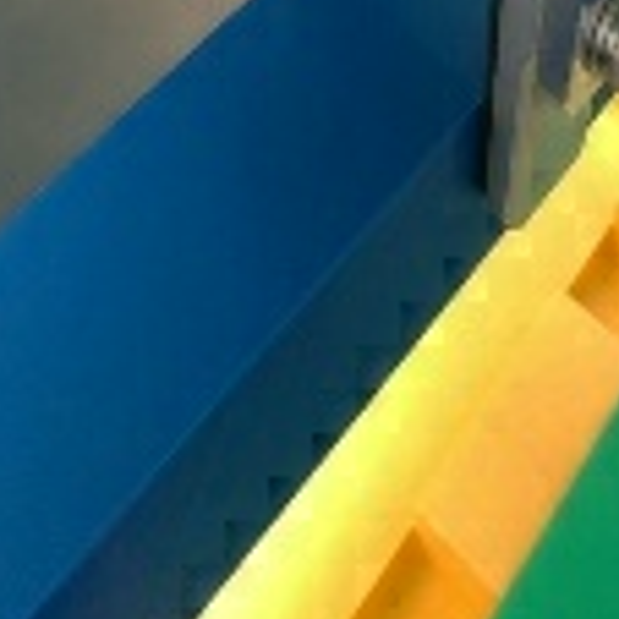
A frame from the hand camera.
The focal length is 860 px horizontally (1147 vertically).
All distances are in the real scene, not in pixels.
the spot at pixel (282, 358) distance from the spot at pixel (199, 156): 3 cm
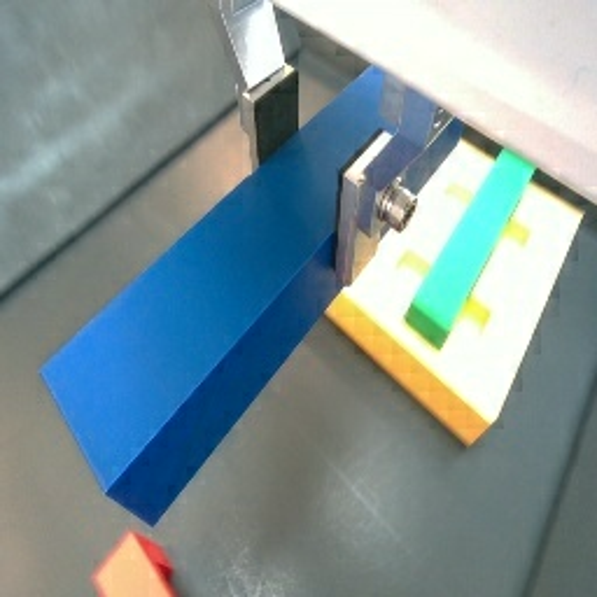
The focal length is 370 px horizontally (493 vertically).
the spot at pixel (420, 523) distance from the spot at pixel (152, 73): 52 cm
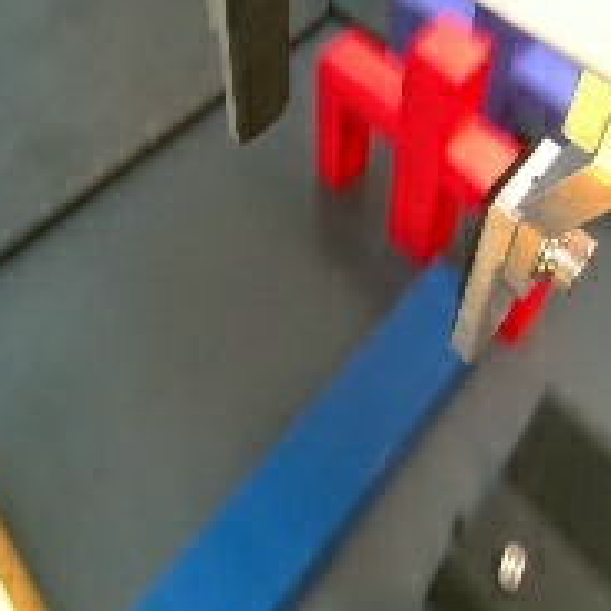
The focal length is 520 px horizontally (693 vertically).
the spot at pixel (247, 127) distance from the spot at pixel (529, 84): 21 cm
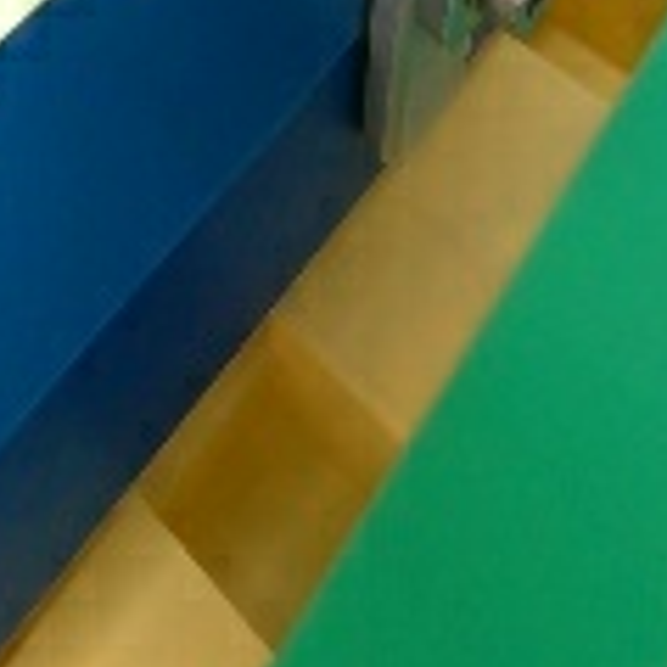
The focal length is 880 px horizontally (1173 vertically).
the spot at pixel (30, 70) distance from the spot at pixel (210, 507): 7 cm
